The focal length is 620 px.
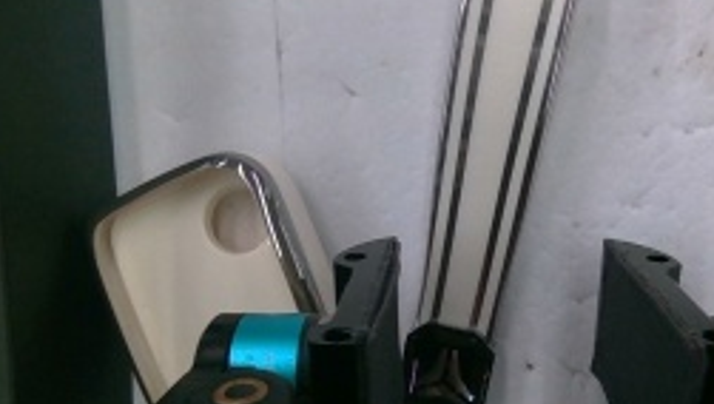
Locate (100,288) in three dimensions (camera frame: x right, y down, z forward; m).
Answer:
(-0.047, 0.016, 0.120)

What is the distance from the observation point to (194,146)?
132 mm

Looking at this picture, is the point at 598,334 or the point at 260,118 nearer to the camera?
the point at 598,334

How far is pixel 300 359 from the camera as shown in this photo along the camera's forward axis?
75 millimetres

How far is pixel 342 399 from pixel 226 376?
0.014 meters

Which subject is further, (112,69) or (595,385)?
(112,69)

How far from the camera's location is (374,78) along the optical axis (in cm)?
12.2

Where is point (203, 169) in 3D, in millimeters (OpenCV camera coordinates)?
(-27, -5, 115)

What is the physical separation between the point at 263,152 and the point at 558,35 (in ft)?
0.202

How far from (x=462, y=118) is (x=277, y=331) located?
0.045 metres

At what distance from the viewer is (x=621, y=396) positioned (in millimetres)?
82

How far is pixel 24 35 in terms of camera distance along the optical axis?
4.63 inches

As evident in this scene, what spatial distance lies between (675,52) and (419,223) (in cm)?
5.6

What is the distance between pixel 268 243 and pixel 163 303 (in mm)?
23

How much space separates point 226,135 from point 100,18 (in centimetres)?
3.6

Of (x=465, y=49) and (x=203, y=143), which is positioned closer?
(x=465, y=49)

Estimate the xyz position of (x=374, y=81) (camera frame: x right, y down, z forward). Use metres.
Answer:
(0.004, -0.023, 0.122)

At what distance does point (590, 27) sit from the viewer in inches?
4.35

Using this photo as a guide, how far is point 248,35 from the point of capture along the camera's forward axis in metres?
0.129

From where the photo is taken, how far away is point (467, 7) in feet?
0.318

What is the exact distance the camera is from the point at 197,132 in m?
0.132
